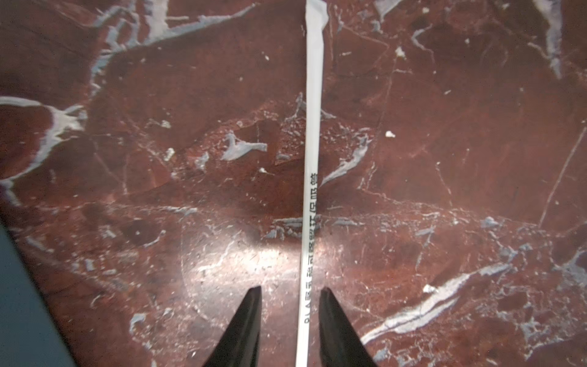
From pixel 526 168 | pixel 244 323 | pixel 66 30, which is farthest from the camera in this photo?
pixel 526 168

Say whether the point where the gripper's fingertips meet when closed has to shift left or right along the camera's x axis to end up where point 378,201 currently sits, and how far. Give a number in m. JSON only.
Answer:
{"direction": "right", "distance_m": 0.053}

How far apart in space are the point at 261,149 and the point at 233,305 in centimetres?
9.5

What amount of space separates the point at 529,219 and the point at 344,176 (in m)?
0.123

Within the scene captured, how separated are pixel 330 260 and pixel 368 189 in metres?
0.048

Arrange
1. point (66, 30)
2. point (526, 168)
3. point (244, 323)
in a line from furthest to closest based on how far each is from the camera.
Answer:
1. point (526, 168)
2. point (66, 30)
3. point (244, 323)

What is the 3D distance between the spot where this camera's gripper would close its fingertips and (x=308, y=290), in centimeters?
4.2

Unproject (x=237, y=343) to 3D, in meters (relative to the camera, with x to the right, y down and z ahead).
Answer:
(-0.016, 0.047, 0.063)

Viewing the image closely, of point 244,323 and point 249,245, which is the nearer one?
point 244,323

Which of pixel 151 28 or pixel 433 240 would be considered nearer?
pixel 151 28

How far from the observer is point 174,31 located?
4.11 inches

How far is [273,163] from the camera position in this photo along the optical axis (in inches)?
4.65

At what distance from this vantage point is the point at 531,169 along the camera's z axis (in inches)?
4.89

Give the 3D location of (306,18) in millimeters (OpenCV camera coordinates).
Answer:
(9, -77, 105)

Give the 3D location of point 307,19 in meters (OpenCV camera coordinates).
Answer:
(0.010, -0.077, 0.105)

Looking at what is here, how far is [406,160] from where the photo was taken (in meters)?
0.120

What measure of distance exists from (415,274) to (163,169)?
167 millimetres

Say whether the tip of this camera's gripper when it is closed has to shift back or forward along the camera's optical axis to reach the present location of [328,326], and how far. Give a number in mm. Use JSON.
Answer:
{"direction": "back", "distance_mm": 22}

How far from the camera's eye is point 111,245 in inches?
4.81

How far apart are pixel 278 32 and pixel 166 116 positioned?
72mm

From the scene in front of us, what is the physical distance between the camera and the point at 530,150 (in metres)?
0.122

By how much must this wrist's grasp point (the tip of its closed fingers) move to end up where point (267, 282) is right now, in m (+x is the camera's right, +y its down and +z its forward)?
(-0.014, 0.010, 0.035)

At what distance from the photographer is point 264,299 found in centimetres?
13.3

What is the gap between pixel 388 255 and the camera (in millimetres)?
131

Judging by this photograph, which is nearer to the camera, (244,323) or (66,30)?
(244,323)

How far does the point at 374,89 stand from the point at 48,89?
172 millimetres

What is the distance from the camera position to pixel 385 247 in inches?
5.11
